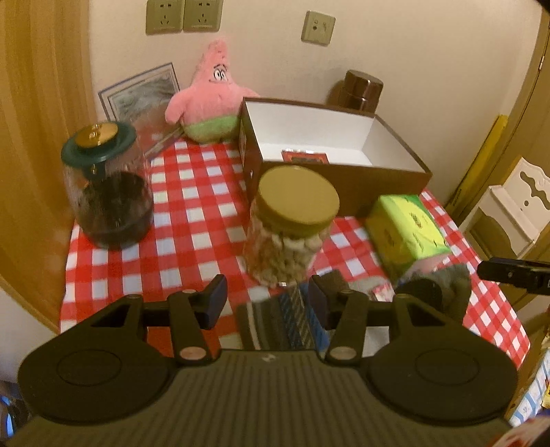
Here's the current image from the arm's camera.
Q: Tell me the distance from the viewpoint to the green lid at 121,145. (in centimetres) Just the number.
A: 25.1
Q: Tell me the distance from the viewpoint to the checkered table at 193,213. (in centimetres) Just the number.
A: 41.4
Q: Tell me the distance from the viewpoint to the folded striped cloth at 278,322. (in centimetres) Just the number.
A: 28.5
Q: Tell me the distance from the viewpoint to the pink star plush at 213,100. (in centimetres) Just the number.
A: 47.8
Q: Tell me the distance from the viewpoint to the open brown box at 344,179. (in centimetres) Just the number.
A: 38.9
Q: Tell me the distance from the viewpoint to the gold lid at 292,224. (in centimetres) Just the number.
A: 25.6
